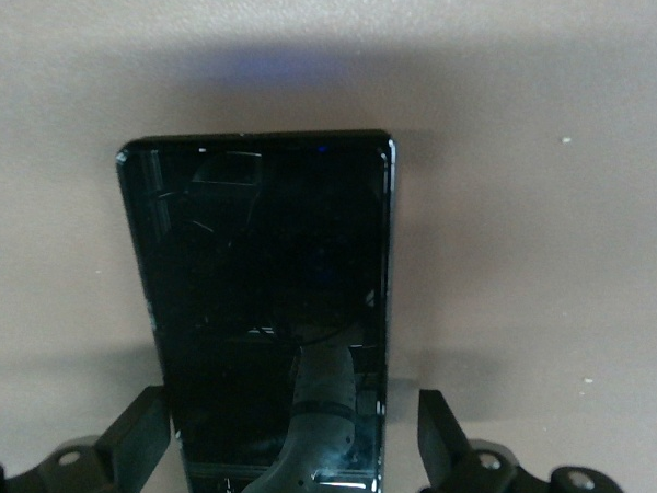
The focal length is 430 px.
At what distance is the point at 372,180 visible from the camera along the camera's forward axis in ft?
0.34

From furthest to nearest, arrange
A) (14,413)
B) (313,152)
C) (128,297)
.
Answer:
(14,413) → (128,297) → (313,152)

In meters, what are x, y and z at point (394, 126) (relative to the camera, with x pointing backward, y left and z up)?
(-0.111, -0.017, 0.031)

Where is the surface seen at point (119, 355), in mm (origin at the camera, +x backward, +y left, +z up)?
(-143, 71, -37)

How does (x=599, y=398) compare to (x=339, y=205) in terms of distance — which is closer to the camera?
(x=339, y=205)

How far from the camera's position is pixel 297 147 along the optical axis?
0.329 ft

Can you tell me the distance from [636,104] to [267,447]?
5.72 inches

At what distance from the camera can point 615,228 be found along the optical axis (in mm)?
123

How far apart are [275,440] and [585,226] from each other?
11.5cm

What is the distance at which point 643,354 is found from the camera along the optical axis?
0.14 meters

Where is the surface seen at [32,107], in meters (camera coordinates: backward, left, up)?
(-0.110, 0.078, 0.037)

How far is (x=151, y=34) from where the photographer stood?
0.10 metres

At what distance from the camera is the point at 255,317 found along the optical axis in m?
0.12

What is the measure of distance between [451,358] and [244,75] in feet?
0.36

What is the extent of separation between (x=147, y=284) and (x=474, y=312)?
0.10 m

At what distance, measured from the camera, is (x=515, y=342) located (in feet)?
0.46

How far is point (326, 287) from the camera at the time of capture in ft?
0.38

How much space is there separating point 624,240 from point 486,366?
5.7 centimetres

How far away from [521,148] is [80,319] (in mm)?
144

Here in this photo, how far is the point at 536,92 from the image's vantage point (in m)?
0.11

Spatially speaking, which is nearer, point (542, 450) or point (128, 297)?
point (128, 297)

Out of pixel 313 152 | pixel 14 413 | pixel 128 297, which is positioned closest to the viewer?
pixel 313 152

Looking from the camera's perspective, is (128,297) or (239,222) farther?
(128,297)
